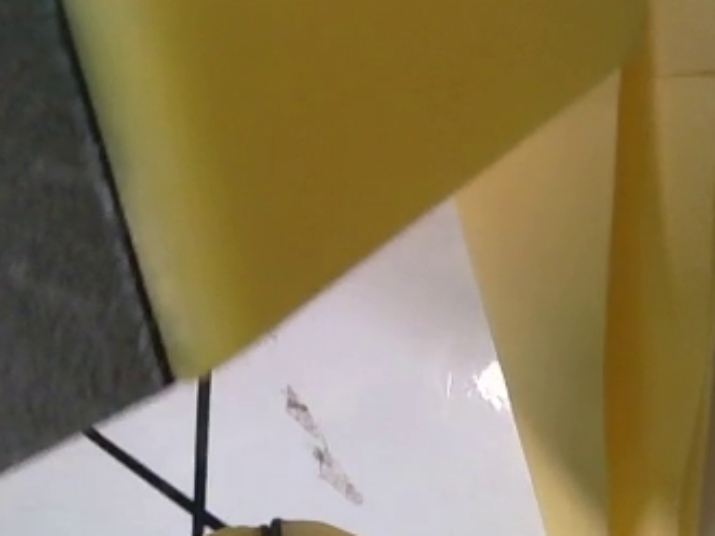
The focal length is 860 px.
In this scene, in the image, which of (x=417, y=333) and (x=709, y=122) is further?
(x=417, y=333)

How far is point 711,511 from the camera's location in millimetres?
111

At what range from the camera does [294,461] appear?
16.0 cm

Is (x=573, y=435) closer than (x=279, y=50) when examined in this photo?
No

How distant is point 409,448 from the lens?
0.463 ft

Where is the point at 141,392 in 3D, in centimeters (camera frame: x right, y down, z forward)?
(-1.3, 0.7, 4.9)

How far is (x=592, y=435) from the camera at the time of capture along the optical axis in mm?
119

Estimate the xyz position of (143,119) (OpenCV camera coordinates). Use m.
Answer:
(-0.011, -0.007, 0.042)

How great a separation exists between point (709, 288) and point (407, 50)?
6.5cm

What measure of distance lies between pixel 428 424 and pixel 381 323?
18 millimetres

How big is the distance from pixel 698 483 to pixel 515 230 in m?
0.04

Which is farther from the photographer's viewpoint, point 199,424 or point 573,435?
point 199,424

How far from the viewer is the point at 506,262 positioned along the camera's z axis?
12.2cm

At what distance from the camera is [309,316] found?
15.1cm

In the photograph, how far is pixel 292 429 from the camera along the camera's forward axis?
6.25 inches

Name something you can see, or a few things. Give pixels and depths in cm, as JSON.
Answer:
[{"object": "paper", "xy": [677, 228], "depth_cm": 10.5}]

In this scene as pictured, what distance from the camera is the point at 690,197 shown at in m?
0.10
